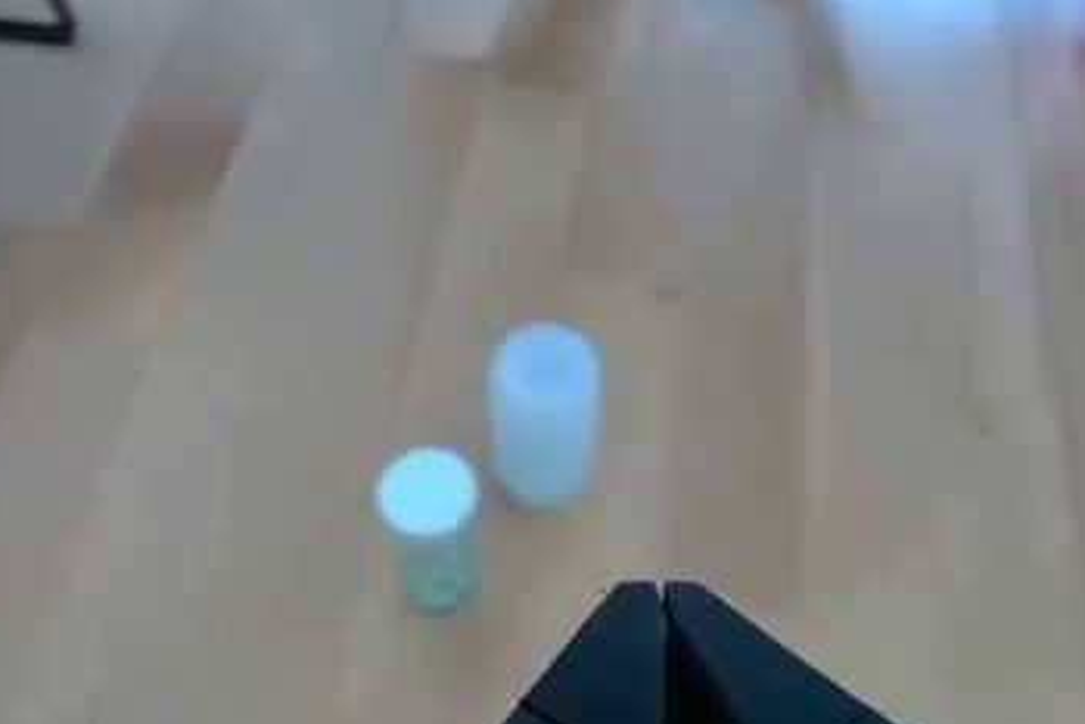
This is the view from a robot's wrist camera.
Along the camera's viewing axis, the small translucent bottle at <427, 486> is 11 in out.
